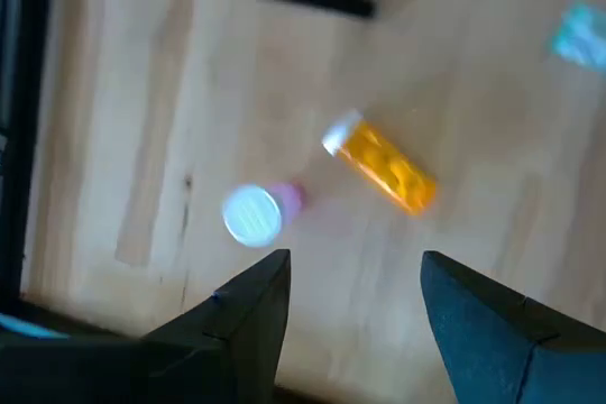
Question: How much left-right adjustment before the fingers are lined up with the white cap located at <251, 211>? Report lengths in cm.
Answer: 4.5 left

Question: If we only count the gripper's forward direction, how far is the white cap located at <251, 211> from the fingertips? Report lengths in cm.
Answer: 5.4

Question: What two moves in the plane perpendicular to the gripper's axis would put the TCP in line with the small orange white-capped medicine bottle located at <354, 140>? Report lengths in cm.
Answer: 0.3 right, 2.1 up

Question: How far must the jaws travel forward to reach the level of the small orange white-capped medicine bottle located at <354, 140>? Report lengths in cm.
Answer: 10.2

